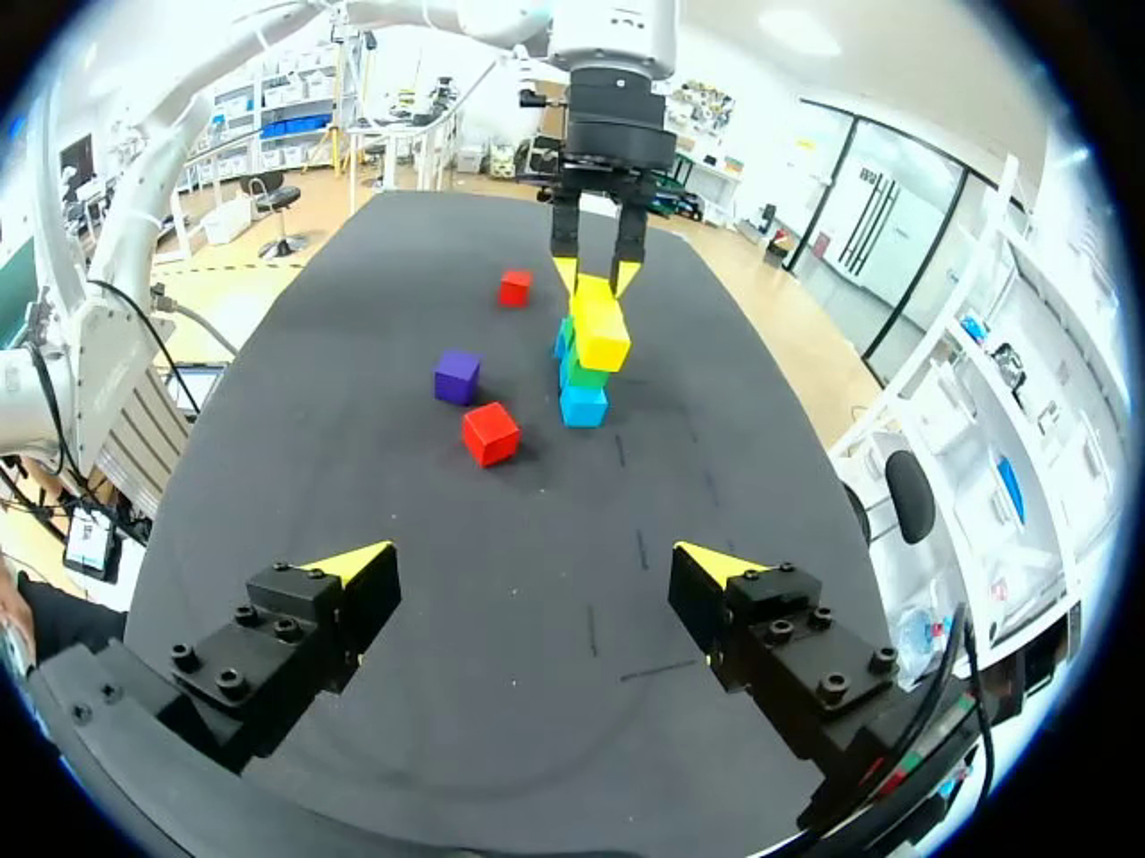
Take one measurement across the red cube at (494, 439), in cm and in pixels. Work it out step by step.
Actual span ≈ 4.2 cm
Edge pixels: (475, 410), (506, 458)
Span in pixels = √((506 - 475)² + (458 - 410)²) = 57 px
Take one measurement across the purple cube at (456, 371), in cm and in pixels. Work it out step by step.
Actual span ≈ 4.3 cm
Edge pixels: (453, 402), (459, 350)
Span in pixels = √((459 - 453)² + (402 - 350)²) = 52 px
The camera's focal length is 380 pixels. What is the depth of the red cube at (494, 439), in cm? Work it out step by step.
Distance from the camera = focal length · actual span / span in pixels = 380 · 4.2 / 57 = 28.0 cm
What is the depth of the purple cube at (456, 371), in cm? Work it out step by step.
Distance from the camera = focal length · actual span / span in pixels = 380 · 4.3 / 52 = 31.4 cm
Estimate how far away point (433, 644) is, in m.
0.186
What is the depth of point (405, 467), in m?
0.260
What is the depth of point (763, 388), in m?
0.429
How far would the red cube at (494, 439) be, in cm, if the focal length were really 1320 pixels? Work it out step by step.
Distance from the camera = focal length · actual span / span in pixels = 1320 · 4.2 / 57 = 97.3 cm
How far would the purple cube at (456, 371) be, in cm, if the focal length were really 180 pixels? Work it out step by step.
Distance from the camera = focal length · actual span / span in pixels = 180 · 4.3 / 52 = 14.9 cm
